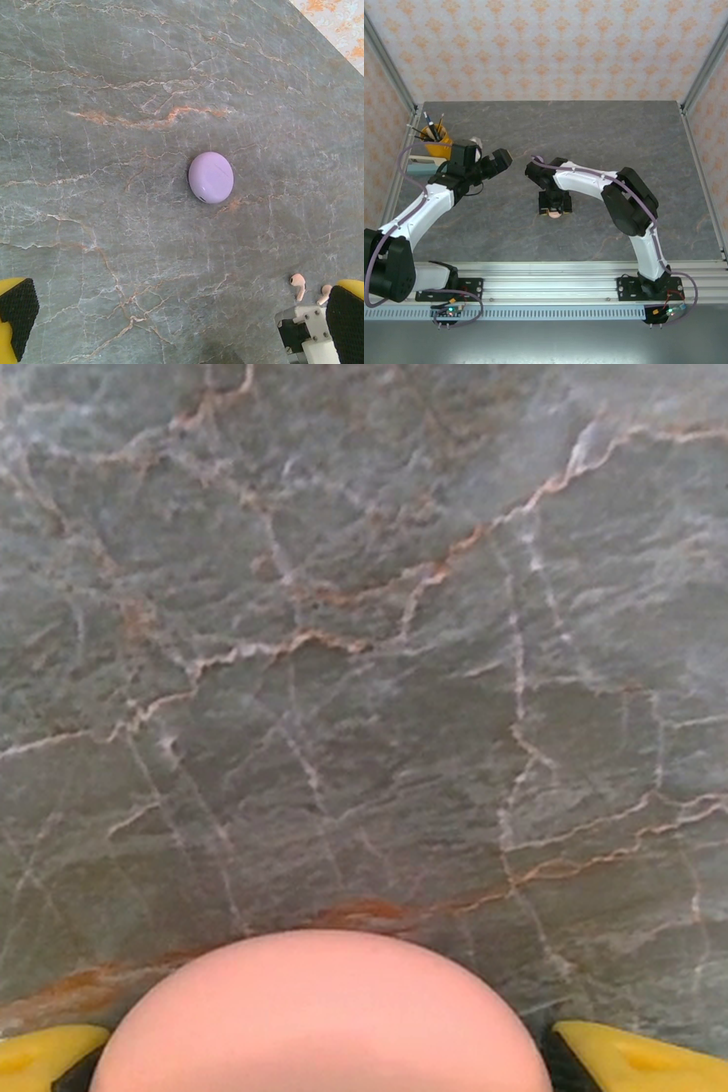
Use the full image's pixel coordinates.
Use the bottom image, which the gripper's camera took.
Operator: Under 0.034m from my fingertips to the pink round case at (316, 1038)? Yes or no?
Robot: Yes
